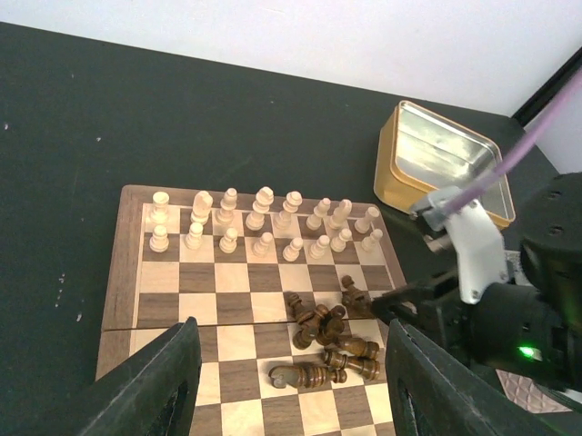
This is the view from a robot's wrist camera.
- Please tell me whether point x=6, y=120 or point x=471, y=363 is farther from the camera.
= point x=6, y=120
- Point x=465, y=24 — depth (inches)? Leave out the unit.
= 24.7
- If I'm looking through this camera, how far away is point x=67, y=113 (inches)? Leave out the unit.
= 15.8
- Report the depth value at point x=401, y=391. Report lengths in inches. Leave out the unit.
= 3.3
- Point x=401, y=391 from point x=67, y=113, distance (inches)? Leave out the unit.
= 17.9
